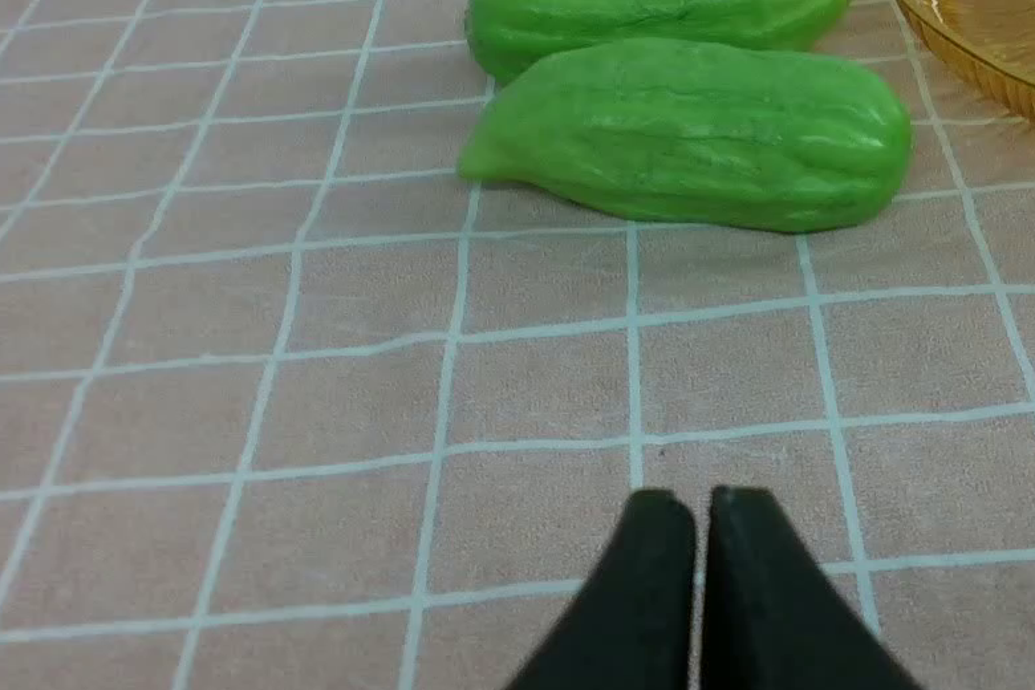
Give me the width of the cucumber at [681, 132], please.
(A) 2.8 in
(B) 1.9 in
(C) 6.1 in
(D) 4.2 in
(B)
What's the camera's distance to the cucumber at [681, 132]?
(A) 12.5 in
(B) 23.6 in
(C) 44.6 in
(A)
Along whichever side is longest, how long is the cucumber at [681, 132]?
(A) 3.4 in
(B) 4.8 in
(B)
